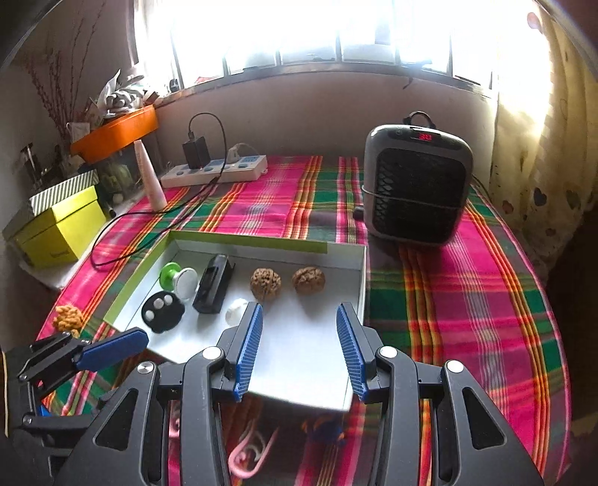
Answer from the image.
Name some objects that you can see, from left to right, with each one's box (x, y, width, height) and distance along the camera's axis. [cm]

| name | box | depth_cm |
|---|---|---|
| white shallow box | [105, 231, 262, 180] | 17.0 |
| pink thread cone | [134, 140, 33, 72] | 36.4 |
| black white-spotted object | [141, 290, 44, 43] | 19.4 |
| green and white knob | [159, 262, 40, 38] | 21.2 |
| white power strip | [161, 156, 107, 32] | 40.3 |
| black power adapter | [182, 136, 29, 33] | 42.5 |
| black plastic holder | [193, 254, 41, 60] | 21.1 |
| brown walnut | [250, 268, 31, 34] | 20.1 |
| brown walnut | [292, 267, 34, 28] | 20.3 |
| black portable heater | [362, 111, 111, 135] | 18.9 |

